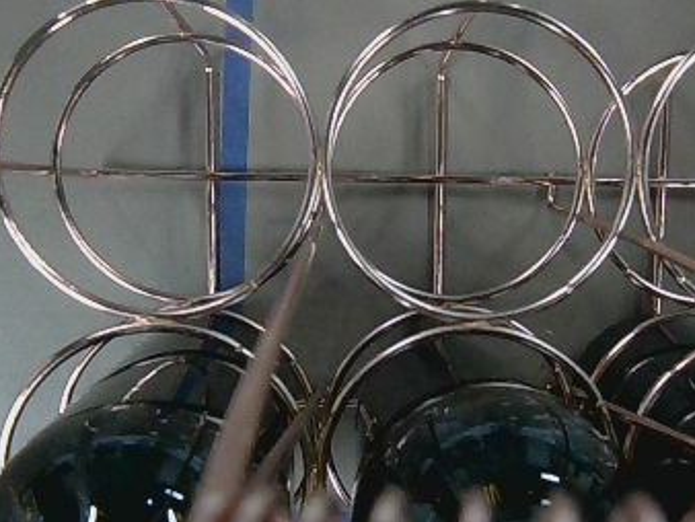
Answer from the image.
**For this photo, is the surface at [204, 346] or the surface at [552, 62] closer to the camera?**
The surface at [204, 346].

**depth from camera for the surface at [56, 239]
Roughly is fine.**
37 centimetres.

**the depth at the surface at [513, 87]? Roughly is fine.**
37 centimetres.

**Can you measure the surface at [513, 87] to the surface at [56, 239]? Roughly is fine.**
18 centimetres.

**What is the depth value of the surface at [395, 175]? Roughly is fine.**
37 centimetres.

